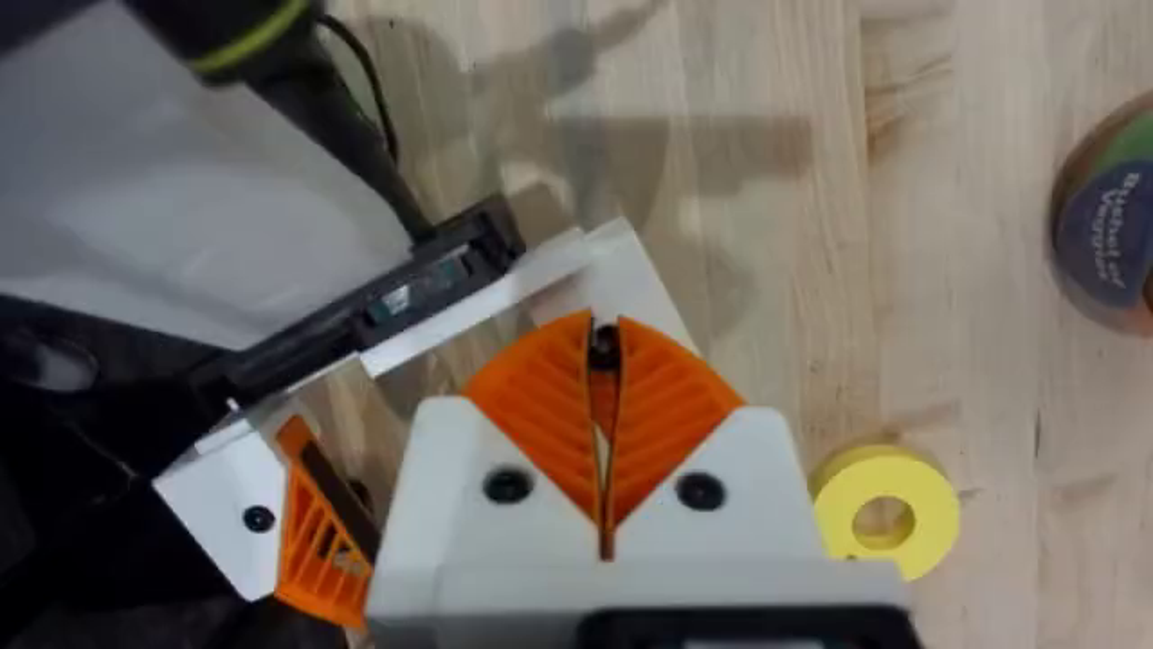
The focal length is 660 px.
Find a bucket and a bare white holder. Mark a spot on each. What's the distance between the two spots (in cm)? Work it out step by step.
Bucket: at (1108, 215), depth: about 31.0 cm
Bare white holder: at (480, 309), depth: about 18.2 cm
Difference across the image: about 28.0 cm
Depth difference = 31.0 - 18.2 = 12.8 cm
Straight-line distance = sqrt(difference across the image^2 + depth difference^2) = sqrt(28.0^2 + 12.8^2) = 30.8 cm
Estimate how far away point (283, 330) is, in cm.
18.3
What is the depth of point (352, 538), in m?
0.224
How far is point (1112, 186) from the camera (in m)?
0.311
